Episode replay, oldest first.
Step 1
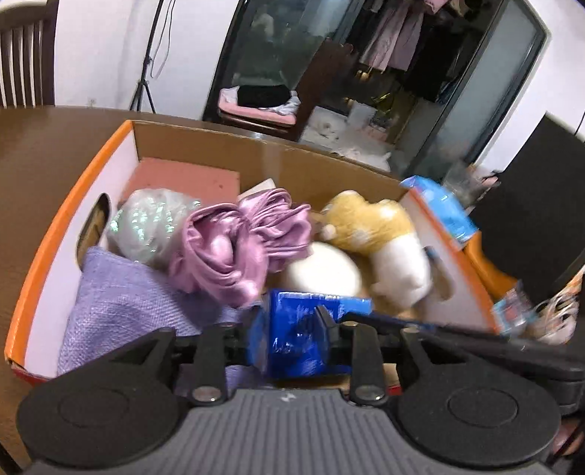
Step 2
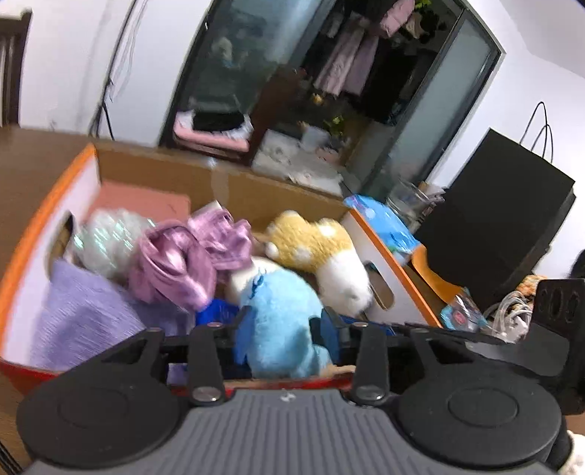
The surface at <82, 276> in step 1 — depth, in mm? 127 millimeters.
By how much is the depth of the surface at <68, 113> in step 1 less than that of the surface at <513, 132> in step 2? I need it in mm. 1754 millimeters.
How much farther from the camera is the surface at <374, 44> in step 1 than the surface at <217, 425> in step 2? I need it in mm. 2284 millimeters.
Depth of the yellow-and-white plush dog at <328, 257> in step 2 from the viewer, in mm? 299 millimeters.
